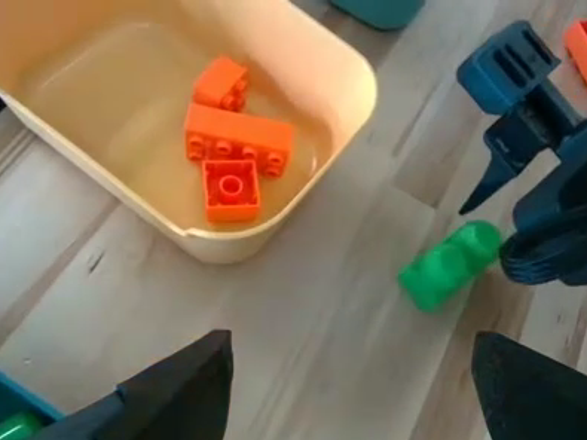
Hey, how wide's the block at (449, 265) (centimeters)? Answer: About 3.3 centimeters.
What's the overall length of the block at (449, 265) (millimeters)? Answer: About 72 millimeters.
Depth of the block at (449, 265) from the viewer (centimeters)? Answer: About 29.8 centimeters.
